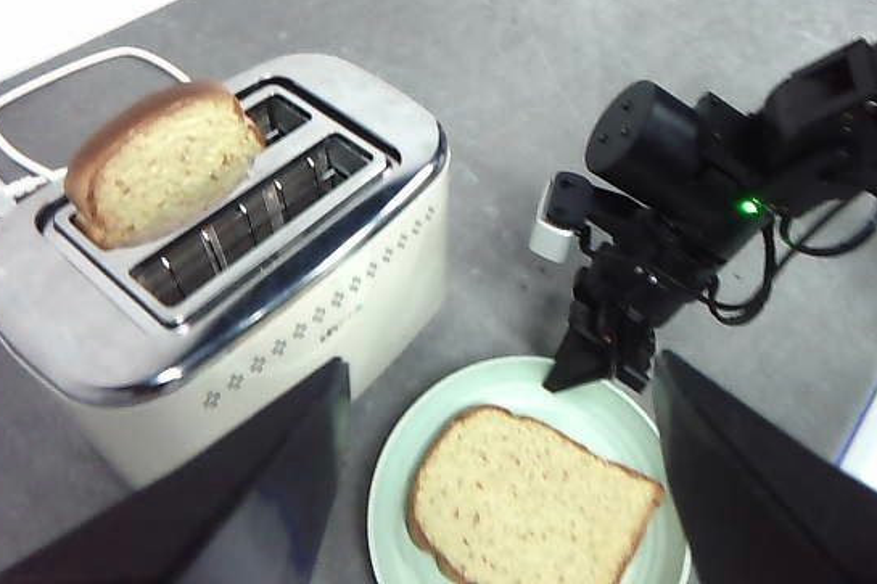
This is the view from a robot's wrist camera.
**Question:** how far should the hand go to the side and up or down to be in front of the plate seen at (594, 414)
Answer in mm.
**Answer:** right 65 mm; down 263 mm

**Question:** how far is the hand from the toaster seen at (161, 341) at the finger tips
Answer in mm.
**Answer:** around 278 mm

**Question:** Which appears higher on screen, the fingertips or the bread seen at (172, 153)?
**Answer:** the bread seen at (172, 153)

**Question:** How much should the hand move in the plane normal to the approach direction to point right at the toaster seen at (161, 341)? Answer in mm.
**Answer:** left 162 mm; down 113 mm

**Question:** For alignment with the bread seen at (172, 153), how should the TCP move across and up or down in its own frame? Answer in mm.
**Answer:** left 182 mm; down 46 mm

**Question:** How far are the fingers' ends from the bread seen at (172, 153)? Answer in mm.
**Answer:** around 336 mm

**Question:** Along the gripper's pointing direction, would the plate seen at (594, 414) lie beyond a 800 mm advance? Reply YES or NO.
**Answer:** NO

